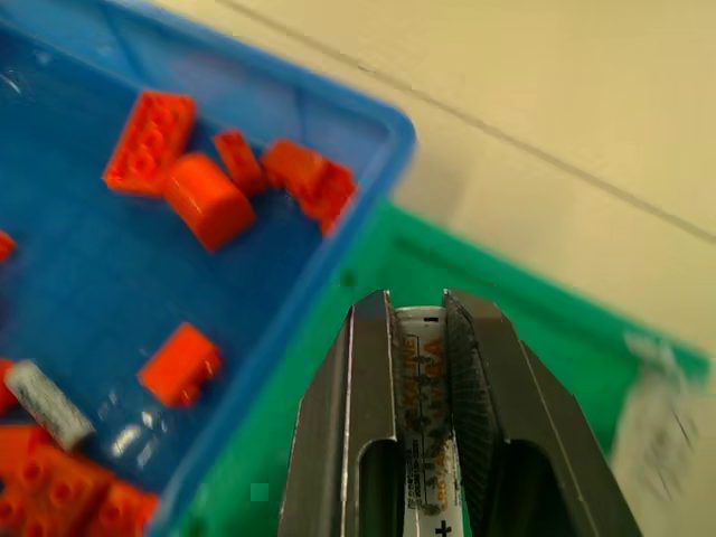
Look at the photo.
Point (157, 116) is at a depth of 24.5 centimeters.
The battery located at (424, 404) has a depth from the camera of 8.5 centimeters.
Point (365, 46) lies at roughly 29.8 centimeters from the camera.
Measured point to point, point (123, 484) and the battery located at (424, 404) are 15.9 centimeters apart.
